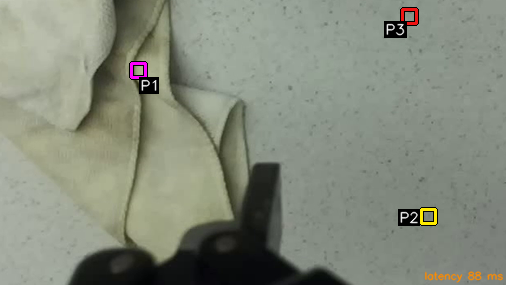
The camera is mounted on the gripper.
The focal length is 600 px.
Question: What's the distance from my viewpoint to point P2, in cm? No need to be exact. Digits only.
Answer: 37

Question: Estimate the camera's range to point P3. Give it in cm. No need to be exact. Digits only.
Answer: 33

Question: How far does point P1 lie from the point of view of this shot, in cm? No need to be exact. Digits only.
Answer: 34

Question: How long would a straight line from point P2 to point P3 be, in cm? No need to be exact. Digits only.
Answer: 13

